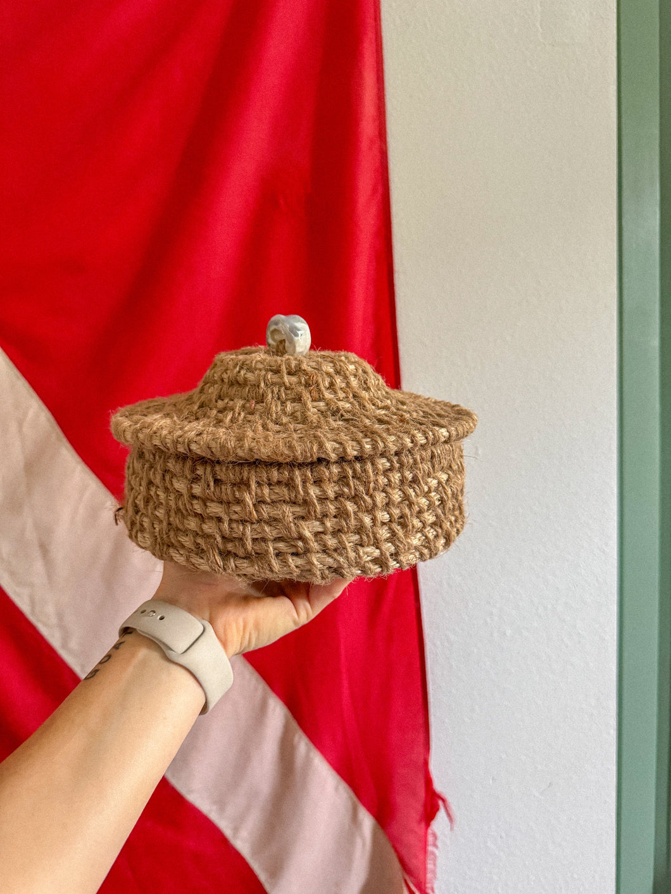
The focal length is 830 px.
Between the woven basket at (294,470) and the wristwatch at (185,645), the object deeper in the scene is the wristwatch.
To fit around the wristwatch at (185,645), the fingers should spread 28mm.
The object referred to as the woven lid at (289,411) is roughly 178mm long.
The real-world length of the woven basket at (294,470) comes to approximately 159mm.
